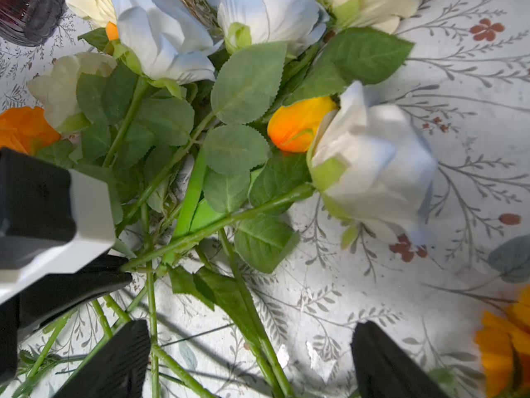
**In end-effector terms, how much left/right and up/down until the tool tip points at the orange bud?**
0.026 metres to the right; 0.038 metres up

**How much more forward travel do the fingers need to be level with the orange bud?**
0.104 metres

